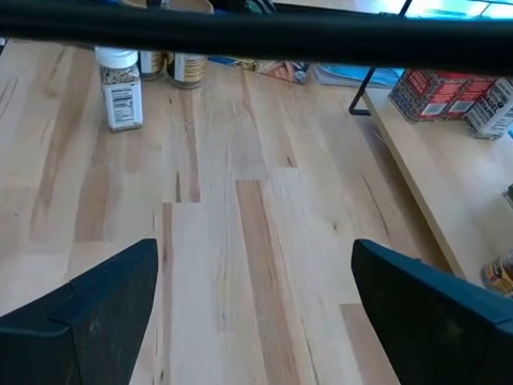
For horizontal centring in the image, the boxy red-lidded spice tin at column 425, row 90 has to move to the left.
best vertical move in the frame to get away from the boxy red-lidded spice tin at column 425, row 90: down
